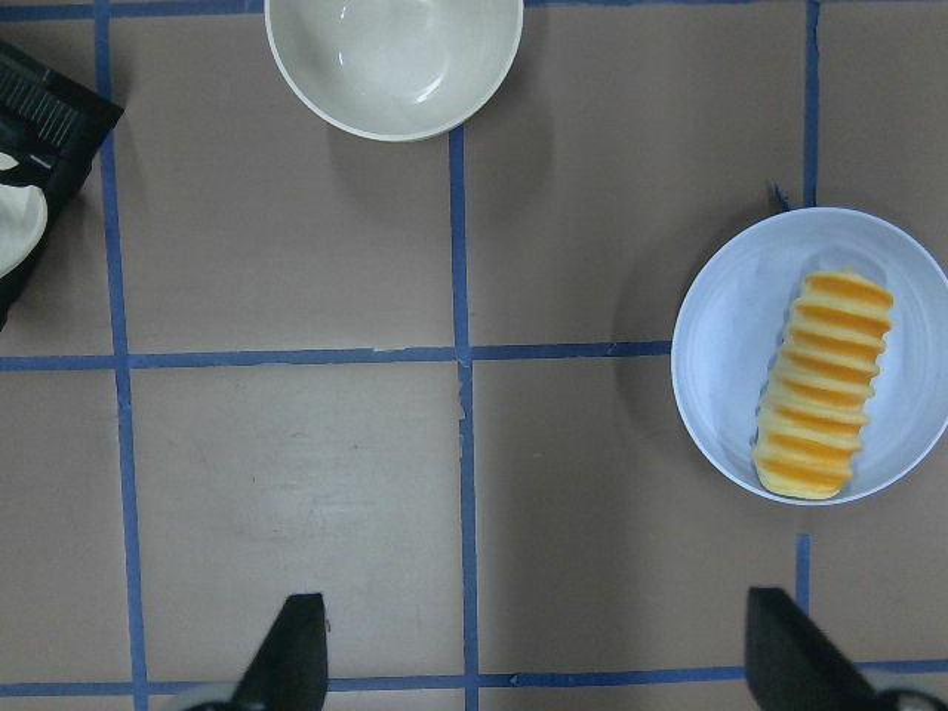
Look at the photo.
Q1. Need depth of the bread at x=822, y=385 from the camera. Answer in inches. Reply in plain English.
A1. The bread at x=822, y=385 has a depth from the camera of 17.4 in.

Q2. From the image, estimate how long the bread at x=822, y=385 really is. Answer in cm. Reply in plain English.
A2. Physically, the bread at x=822, y=385 is about 15.2 cm in length.

